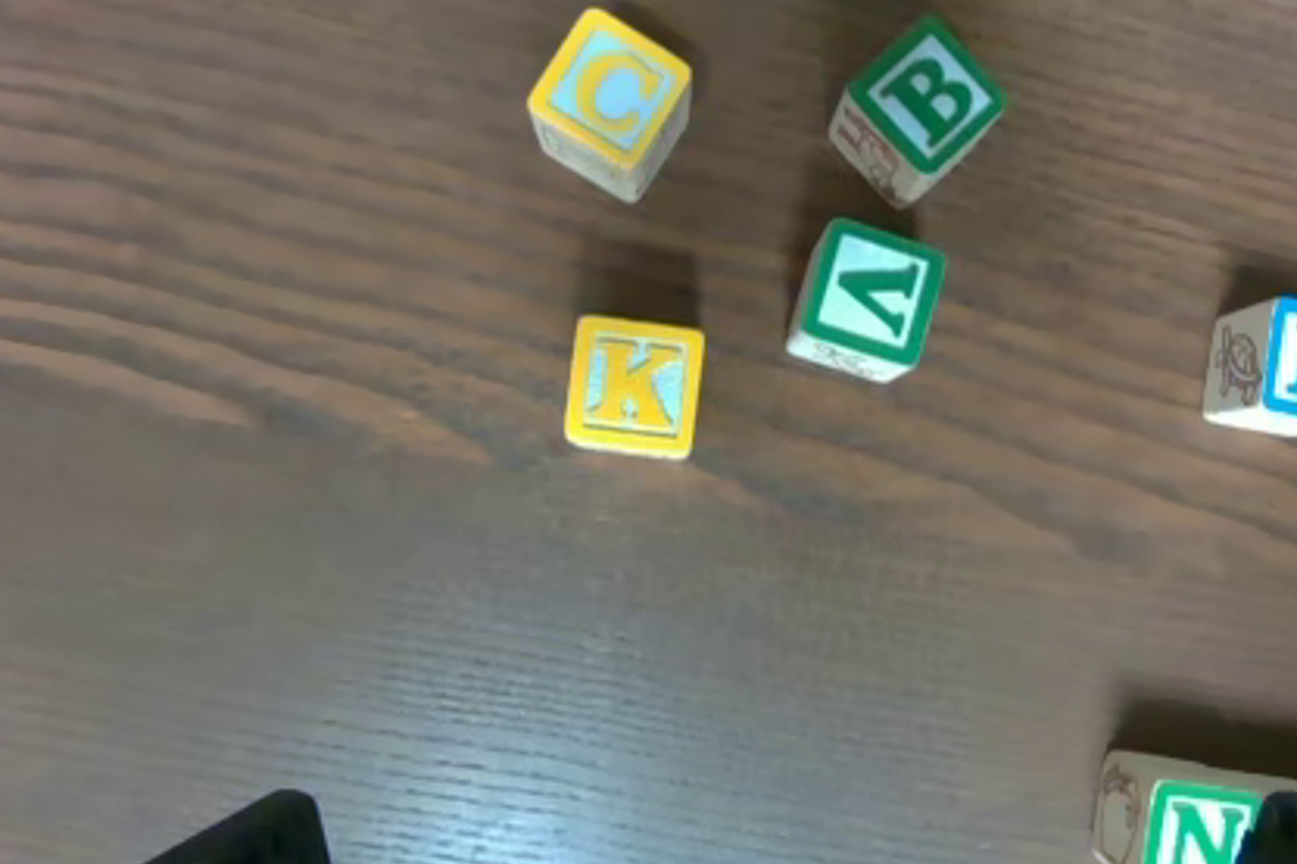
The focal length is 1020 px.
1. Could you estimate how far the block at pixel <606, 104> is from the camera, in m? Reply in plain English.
The camera sees the block at pixel <606, 104> at a depth of 0.241 m.
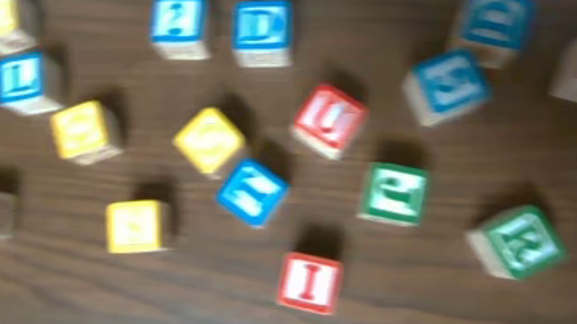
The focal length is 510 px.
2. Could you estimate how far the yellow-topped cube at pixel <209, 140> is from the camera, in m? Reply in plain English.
The camera sees the yellow-topped cube at pixel <209, 140> at a depth of 0.302 m.
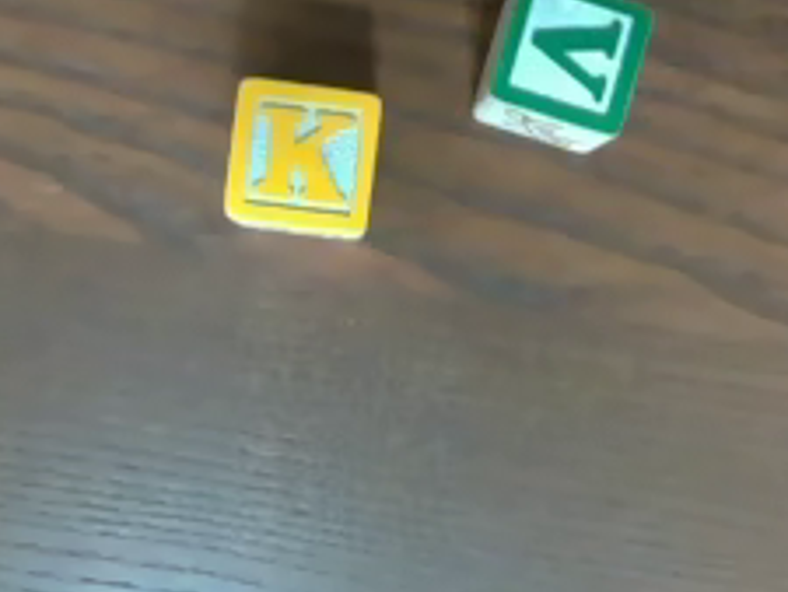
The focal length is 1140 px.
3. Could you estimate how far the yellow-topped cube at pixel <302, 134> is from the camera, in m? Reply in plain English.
The camera sees the yellow-topped cube at pixel <302, 134> at a depth of 0.240 m.
